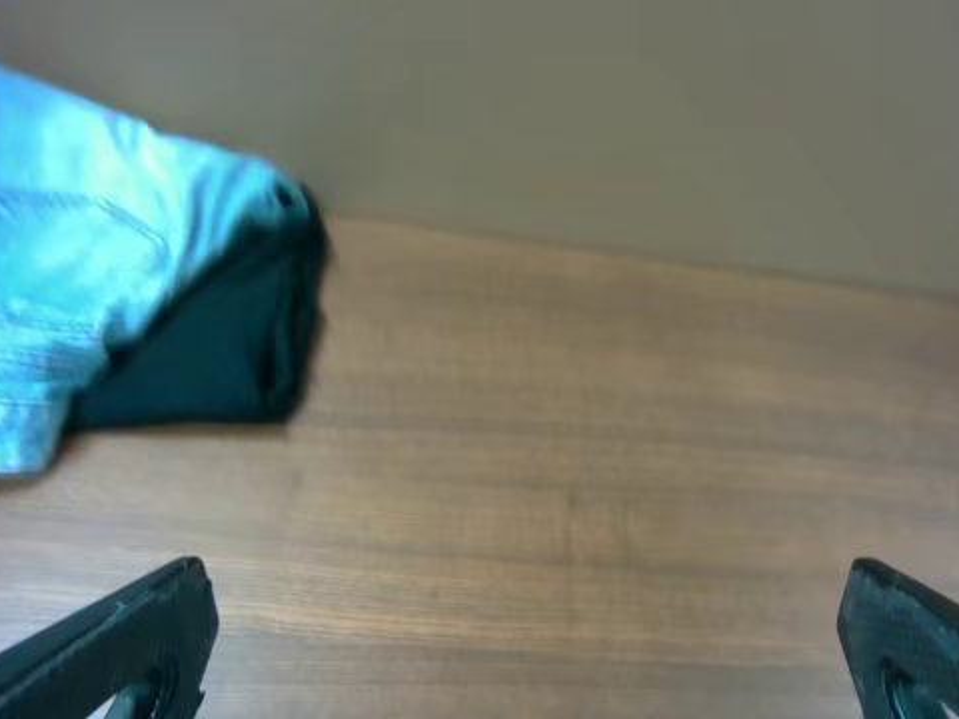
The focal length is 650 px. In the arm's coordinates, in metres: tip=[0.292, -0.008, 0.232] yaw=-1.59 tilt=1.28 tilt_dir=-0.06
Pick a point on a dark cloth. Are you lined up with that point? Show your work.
Dark cloth: at (214, 368)
Spot straight below the gripper: below the picture
Gap right in the picture ~ -0.162 m
Gap up in the picture ~ 0.236 m
Picture right, in the arm's axes = (cos(yaw), sin(yaw)) = (cos(-1.59), sin(-1.59)) = (-0.019, -1.000)
Picture up, in the arm's axes = (-sin(yaw), cos(yaw)) = (1.000, -0.019)
Move = gap right * picture right + gap up * picture up = -0.162 * (-0.019, -1.000) + 0.236 * (1.000, -0.019) = (0.239, 0.158) m
New position = tip + move = (0.292, -0.008) + (0.239, 0.158) = (0.531, 0.150) m
Distance to move = sqrt(0.239**2 + 0.158**2) = 0.287 m
Lined up (within 0.02 m)? 0.287 >= 0.02, so no
